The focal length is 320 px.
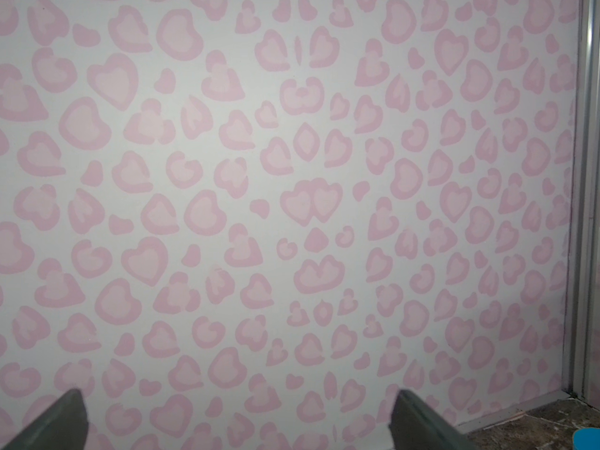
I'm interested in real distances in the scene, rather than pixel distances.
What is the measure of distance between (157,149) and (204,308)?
26.2cm

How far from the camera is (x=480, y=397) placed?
0.801m

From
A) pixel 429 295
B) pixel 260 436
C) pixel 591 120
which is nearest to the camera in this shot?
pixel 260 436

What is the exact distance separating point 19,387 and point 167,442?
25.8 centimetres

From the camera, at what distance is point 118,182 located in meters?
0.448

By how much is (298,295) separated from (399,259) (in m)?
0.219

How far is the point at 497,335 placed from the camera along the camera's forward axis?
31.36 inches

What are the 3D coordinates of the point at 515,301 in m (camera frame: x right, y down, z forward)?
(0.454, 0.156, 0.803)

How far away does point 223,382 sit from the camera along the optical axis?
1.817ft

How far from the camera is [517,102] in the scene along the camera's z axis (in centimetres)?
73.4

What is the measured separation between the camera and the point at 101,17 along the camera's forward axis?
0.414m

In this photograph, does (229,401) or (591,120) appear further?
(591,120)

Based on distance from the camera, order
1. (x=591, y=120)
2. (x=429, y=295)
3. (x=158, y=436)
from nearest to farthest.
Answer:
(x=158, y=436) → (x=429, y=295) → (x=591, y=120)

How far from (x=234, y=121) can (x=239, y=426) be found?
51.3 cm

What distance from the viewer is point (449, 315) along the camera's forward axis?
0.738m

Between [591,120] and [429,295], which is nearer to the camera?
[429,295]

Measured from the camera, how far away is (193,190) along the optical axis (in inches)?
19.62

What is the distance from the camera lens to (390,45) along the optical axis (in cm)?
61.5

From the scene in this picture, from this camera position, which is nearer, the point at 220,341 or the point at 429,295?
the point at 220,341

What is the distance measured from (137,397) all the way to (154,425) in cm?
5.8

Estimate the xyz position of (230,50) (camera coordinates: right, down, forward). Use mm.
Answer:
(-115, -263, 500)

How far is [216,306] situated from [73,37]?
17.60 inches

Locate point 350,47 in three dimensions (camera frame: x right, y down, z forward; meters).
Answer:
(0.081, -0.289, 0.585)
